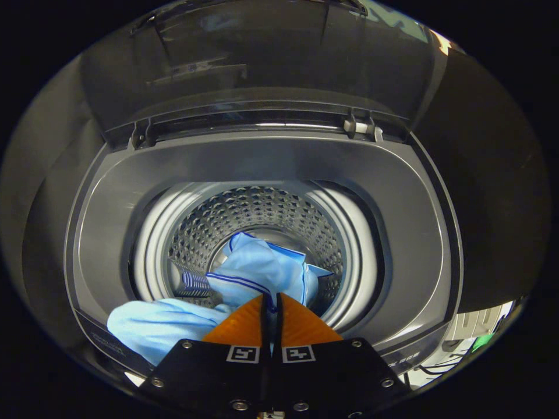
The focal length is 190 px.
### Point to the dark grey top-loading washing machine, then give the depth in centimeters.
x=260, y=163, 18.0 cm

